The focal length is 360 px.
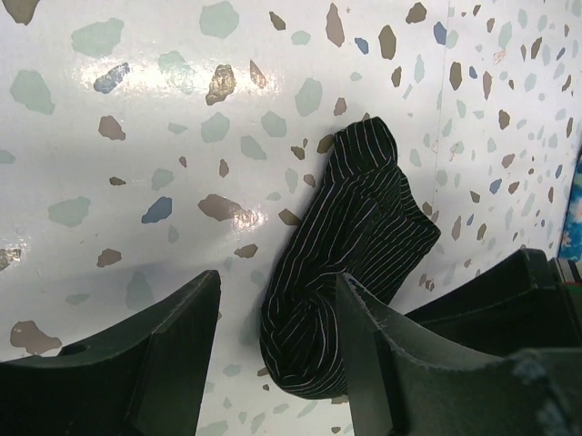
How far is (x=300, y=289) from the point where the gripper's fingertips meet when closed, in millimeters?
52

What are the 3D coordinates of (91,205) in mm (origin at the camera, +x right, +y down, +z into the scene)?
(-86, -6, 147)

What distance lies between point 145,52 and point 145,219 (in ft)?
0.23

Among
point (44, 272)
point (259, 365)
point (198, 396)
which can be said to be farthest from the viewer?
point (259, 365)

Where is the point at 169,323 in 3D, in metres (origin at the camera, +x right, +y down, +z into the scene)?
(-0.032, 0.026, 0.089)

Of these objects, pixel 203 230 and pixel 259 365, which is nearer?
pixel 203 230

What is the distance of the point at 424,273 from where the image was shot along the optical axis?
0.929ft

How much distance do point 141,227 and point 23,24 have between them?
85 millimetres

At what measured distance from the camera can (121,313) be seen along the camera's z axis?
163mm

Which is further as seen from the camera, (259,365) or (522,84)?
(522,84)

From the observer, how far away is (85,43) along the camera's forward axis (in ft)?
0.44

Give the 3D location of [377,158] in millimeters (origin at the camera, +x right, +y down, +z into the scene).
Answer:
(47, -36, 206)

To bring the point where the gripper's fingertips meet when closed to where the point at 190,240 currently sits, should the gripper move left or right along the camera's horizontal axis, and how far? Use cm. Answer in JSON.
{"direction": "left", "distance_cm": 4.4}

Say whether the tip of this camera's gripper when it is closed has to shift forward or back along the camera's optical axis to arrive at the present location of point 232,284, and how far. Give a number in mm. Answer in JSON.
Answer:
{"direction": "forward", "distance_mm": 43}

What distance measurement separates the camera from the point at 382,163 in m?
0.21

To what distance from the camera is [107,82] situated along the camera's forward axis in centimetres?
14.1

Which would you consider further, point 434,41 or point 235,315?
point 434,41

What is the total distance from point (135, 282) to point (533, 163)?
1.186 ft

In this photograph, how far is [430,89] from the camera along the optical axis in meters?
0.24

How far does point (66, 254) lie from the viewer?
14.6 cm

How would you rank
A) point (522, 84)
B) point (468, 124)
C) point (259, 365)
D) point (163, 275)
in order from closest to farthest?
point (163, 275) → point (259, 365) → point (468, 124) → point (522, 84)

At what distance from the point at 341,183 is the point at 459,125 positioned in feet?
0.42

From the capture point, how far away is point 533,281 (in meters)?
0.15

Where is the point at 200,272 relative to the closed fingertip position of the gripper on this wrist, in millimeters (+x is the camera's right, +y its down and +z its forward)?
(-41, 2, 32)

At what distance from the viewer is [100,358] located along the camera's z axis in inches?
2.50

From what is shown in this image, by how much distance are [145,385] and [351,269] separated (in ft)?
0.46

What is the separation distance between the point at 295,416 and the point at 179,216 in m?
0.16
